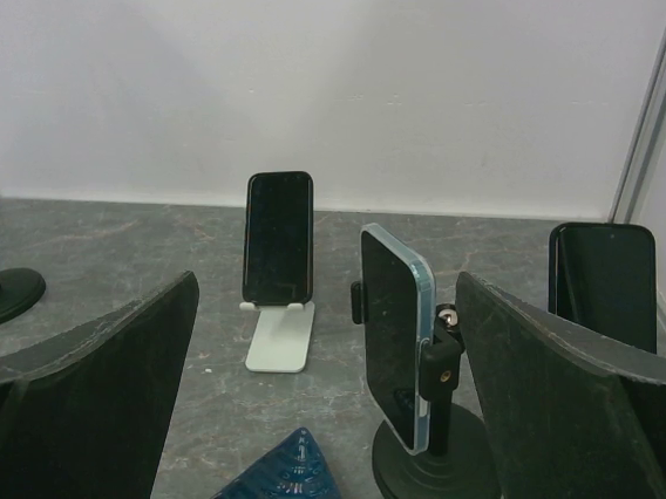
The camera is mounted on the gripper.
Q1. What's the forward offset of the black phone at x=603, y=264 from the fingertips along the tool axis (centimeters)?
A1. 12.2 centimeters

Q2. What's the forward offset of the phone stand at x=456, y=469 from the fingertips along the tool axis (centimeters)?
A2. 0.5 centimeters

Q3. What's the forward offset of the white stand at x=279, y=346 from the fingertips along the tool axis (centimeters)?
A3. 14.6 centimeters

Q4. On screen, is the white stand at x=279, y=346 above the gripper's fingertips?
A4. No

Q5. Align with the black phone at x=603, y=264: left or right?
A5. Right

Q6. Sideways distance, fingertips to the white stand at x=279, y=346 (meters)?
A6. Left: 0.055 meters

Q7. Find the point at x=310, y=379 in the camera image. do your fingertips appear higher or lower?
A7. Higher

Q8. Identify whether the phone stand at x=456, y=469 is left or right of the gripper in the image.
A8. Right

